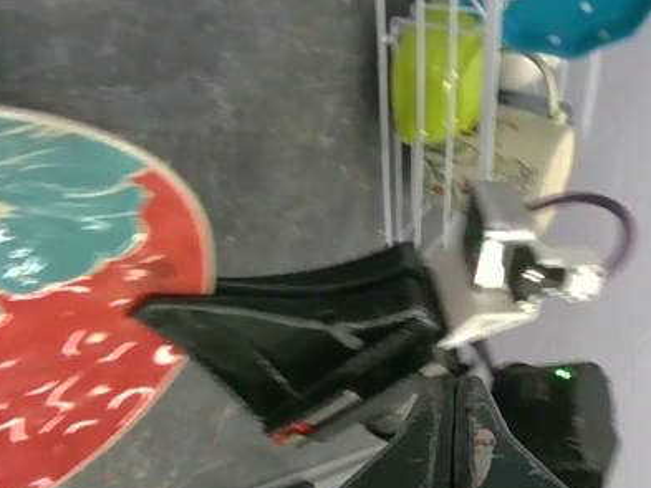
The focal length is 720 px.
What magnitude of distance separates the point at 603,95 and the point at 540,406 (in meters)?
0.568

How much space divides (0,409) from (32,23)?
156 millimetres

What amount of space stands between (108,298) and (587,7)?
42.3cm

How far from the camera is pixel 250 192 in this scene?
1.561 feet

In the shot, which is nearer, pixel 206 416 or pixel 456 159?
pixel 206 416

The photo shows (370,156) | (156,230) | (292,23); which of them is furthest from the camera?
(370,156)

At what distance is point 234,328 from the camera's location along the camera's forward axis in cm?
32.6

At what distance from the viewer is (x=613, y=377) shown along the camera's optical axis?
0.754 metres

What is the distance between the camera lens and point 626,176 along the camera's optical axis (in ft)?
2.542

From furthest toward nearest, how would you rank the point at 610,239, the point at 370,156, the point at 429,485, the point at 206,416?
the point at 610,239 > the point at 370,156 > the point at 206,416 > the point at 429,485

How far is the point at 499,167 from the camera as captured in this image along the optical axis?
589 millimetres

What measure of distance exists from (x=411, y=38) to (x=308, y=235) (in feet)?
0.534

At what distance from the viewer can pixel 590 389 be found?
1.118ft

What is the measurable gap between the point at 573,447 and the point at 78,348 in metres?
0.227

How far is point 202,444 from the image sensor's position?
0.512 meters

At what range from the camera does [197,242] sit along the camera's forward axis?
11.87 inches

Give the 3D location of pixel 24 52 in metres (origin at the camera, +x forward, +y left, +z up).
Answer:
(0.320, 0.117, 0.076)

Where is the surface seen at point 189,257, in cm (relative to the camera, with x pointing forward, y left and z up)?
(30.6, 5.3, -0.6)

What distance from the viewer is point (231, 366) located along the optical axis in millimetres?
337

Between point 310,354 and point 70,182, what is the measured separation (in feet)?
0.426

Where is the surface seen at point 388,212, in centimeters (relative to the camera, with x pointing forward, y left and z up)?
(64.1, -5.8, 2.8)

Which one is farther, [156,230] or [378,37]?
[378,37]

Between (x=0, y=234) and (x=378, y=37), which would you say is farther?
(x=378, y=37)
